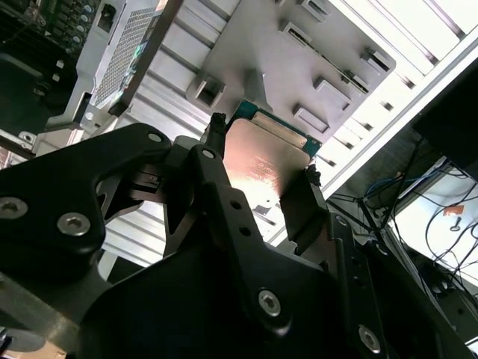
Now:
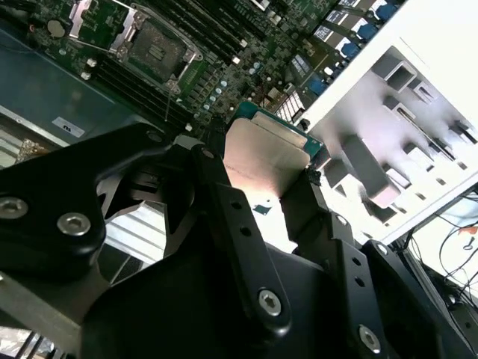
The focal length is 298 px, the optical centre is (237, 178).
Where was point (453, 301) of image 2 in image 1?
[446, 287]
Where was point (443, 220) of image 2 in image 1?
[426, 199]
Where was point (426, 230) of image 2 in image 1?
[410, 212]
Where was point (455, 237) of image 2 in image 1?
[440, 218]
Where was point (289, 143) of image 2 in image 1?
moved
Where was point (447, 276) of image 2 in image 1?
[436, 260]
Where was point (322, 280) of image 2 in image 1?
on the gripper
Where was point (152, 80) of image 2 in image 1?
[10, 8]
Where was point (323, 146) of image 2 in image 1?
[219, 83]
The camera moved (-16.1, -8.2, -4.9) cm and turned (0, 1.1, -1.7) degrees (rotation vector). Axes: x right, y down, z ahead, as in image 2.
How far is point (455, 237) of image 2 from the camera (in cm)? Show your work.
Same point in image 1: (440, 218)
Lens distortion: small
With the camera's turn undone = (440, 218) rotated by (0, -1.1, 1.7) degrees = (430, 223)
Parallax in x = 430 - 455 = -25 px
Pixels from centre = 430 - 237 = 193 px
Depth = (focal length * move right - pixels from centre * move ahead) / parallax = (298 * (-16.1) - 193 * (-4.9)) / (-25) = (-4797.8 - (-945.7)) / (-25) = -3852.1 / (-25) = 154.1 cm
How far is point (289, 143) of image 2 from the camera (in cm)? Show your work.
Same point in image 1: it moved, so can't triangulate
Depth by eye ~ 13.7 cm
